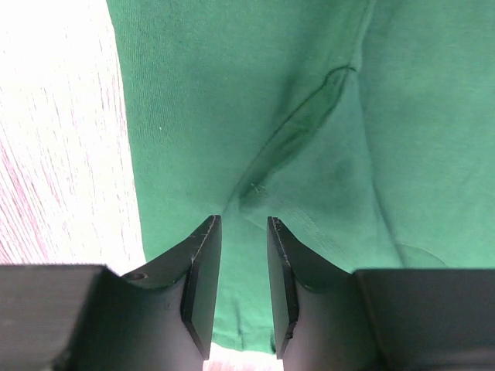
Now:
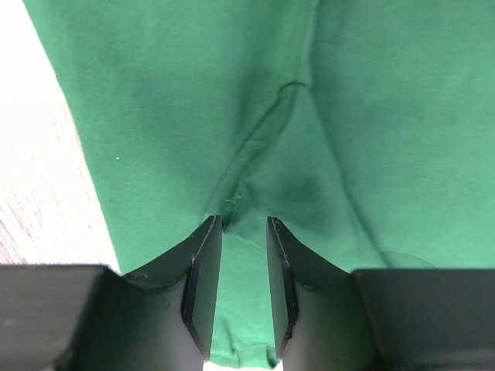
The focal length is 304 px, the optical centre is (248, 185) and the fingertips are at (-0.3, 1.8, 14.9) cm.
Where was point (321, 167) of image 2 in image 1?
[355, 153]
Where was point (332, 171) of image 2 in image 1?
[363, 159]
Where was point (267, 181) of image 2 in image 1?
[301, 163]
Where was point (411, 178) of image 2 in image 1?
[434, 173]
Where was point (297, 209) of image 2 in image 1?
[324, 195]
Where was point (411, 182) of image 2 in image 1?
[434, 178]
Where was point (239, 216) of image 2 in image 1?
[264, 200]
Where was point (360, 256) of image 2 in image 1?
[378, 245]
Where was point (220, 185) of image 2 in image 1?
[252, 166]
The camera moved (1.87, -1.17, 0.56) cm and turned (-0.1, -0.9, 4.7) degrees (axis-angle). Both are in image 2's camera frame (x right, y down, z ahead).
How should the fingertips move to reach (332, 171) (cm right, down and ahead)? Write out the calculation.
Same point in image 1: (363, 159)
Lens distortion: small
With the camera's turn undone = (363, 159) rotated by (0.1, 0.9, -4.7) degrees = (366, 149)
Shift in x = 366 - 332 = 34 px
Pixels from centre = 366 - 248 = 118 px
Depth = (focal length * move right - pixels from centre * move ahead) / shift = (304 * 1.87 - 118 * 0.56) / 34 = (568.48 - 66.08) / 34 = 502.4 / 34 = 14.8 cm
Right of the camera = (x - centre x) * depth / focal length = (332 - 248) * 14.8 / 304 = 4.1 cm
Down from the camera = (y - centre y) * depth / focal length = (171 - 185) * 14.8 / 304 = -0.7 cm
From the fingertips = (right, down, depth) - fingertips = (4.1, -0.7, 14.8) - (-0.3, 1.8, 14.9) = (4.4, -2.5, -0.1) cm
Would closing now pinch that exact spot? no
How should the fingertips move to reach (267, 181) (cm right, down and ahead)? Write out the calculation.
Same point in image 1: (301, 163)
Lens distortion: small
With the camera's turn undone = (301, 163) rotated by (0.1, 0.9, -4.7) degrees = (304, 158)
Shift in x = 304 - 267 = 37 px
Pixels from centre = 304 - 248 = 56 px
Depth = (focal length * move right - pixels from centre * move ahead) / shift = (304 * 1.87 - 56 * 0.56) / 37 = (568.48 - 31.36) / 37 = 537.12 / 37 = 14.5 cm
Right of the camera = (x - centre x) * depth / focal length = (267 - 248) * 14.5 / 304 = 0.9 cm
Down from the camera = (y - centre y) * depth / focal length = (181 - 185) * 14.5 / 304 = -0.2 cm
From the fingertips = (right, down, depth) - fingertips = (0.9, -0.2, 14.5) - (-0.3, 1.8, 14.9) = (1.2, -2.0, -0.4) cm
Would closing now pinch that exact spot? maybe
